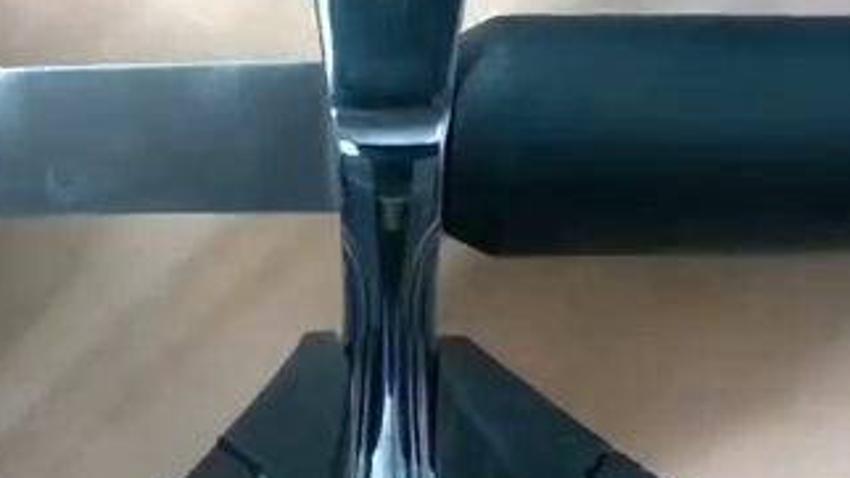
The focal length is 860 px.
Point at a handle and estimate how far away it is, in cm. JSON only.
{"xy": [663, 133], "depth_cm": 8.7}
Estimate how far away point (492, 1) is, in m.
0.122
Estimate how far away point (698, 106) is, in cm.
8.7
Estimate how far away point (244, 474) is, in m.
0.069
